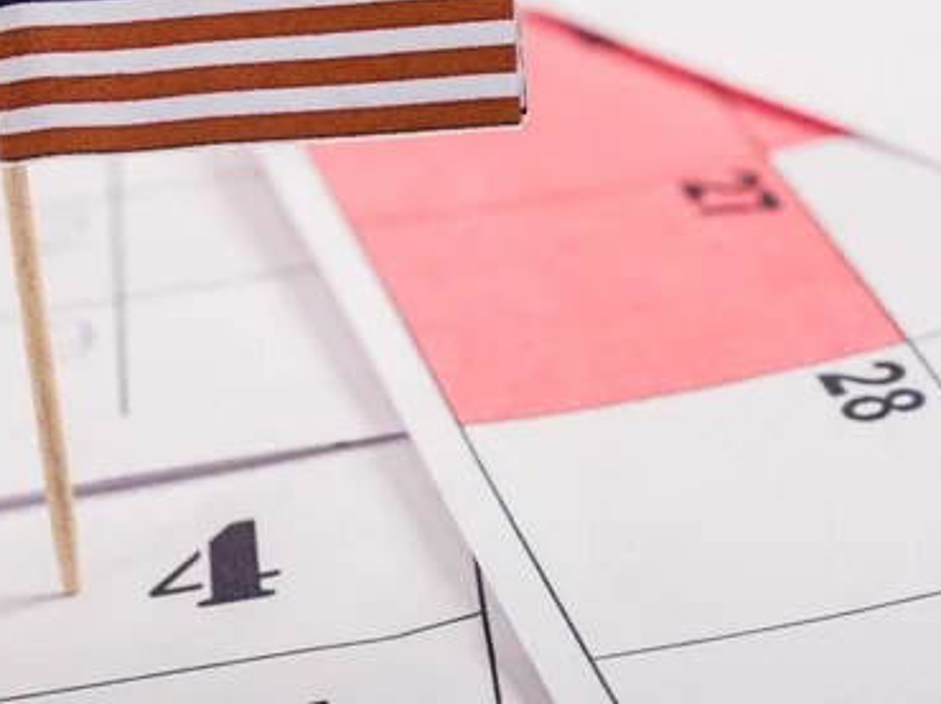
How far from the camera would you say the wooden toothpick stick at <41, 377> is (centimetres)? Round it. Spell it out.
eighteen centimetres

